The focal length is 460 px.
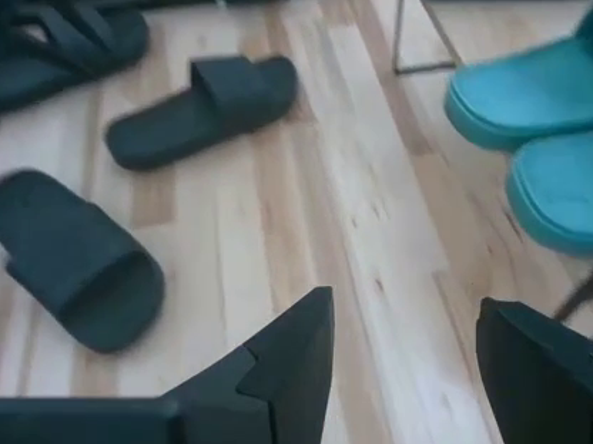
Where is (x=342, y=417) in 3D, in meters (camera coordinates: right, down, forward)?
(0.039, 0.160, 0.375)

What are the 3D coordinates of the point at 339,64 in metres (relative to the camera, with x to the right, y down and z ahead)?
(0.061, -0.215, 0.628)

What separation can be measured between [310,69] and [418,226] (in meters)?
0.286

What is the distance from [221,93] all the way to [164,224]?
0.157 m

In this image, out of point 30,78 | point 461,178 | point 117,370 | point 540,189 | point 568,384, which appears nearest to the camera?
point 568,384

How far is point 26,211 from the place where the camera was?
491 millimetres

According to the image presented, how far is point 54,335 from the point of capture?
1.469 ft

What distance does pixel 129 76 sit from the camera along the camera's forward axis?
0.653 m

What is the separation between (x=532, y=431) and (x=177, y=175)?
0.508m

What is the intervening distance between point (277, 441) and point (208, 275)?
1.353 feet

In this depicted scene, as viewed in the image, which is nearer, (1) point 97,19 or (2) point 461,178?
(2) point 461,178

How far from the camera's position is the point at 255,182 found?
52.5cm

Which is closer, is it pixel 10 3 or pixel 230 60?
pixel 10 3

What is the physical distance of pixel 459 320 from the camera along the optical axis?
40.7 centimetres

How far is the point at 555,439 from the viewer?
0.066 metres

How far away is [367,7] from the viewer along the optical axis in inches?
27.56

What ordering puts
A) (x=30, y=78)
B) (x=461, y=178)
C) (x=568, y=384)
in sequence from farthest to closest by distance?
(x=30, y=78) → (x=461, y=178) → (x=568, y=384)

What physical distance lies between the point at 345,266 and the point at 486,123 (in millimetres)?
205

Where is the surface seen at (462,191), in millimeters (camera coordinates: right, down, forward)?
(182, -34, 488)

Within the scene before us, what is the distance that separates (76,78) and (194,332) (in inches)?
15.72

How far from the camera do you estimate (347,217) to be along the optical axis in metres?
0.485

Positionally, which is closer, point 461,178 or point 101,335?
point 101,335

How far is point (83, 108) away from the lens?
62.3 centimetres
